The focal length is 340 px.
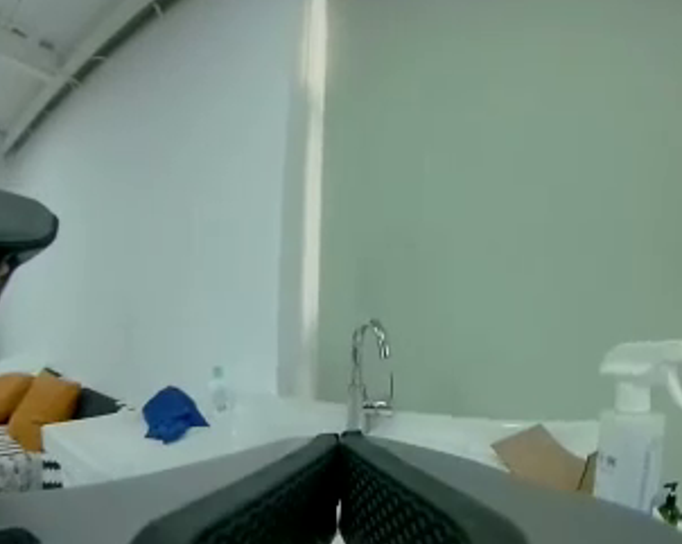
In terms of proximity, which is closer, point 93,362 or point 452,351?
point 452,351

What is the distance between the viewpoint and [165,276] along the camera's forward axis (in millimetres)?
1151

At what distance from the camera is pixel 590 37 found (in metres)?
0.754

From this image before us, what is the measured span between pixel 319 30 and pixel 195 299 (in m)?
1.138

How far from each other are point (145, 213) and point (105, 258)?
0.367 meters

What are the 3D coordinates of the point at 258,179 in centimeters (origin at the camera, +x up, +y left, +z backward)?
(28.6, 25.5, -100.2)

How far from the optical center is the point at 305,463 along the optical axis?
8.9 cm

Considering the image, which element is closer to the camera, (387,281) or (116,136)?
(387,281)

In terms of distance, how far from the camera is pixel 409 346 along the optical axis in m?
0.910

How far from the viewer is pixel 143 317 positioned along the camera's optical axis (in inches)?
47.06

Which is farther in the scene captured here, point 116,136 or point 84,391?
point 116,136

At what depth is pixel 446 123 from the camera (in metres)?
0.934

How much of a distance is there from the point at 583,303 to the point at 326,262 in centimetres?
73.7

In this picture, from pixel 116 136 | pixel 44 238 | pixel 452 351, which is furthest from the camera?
pixel 116 136

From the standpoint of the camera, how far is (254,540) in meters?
0.065

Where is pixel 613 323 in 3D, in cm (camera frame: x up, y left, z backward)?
(-13.0, -67.4, -69.6)

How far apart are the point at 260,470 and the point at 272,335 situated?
853mm

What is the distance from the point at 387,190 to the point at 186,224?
0.711m

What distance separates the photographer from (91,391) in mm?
1278

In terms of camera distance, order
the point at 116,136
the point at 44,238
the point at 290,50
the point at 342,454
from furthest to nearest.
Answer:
the point at 116,136 > the point at 290,50 > the point at 44,238 > the point at 342,454

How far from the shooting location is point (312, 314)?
3.408 ft

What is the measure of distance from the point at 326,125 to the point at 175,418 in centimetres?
101.0

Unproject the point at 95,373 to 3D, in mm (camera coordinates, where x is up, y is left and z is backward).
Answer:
(-477, 1144, -1339)
